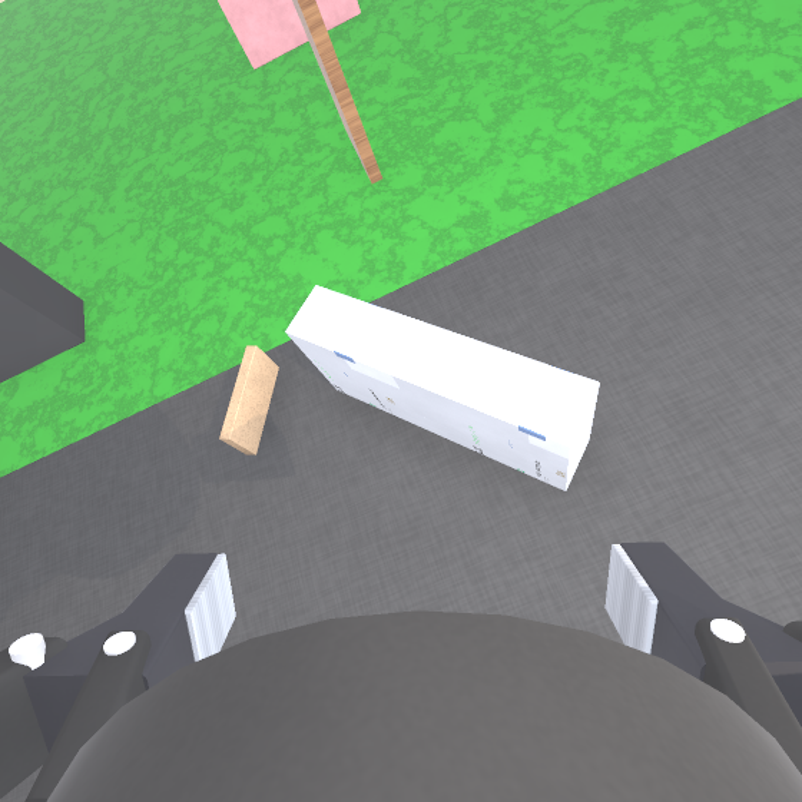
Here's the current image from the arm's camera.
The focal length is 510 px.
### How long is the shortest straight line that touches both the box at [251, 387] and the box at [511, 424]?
0.069 m

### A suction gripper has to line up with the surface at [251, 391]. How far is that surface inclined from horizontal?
89°

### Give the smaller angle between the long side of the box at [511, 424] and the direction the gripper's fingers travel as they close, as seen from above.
31°

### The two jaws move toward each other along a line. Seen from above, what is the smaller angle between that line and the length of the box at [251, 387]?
80°

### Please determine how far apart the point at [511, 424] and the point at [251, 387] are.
0.263 m

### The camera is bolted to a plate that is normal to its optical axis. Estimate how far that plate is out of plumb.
61°

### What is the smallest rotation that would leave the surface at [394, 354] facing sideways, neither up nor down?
90°

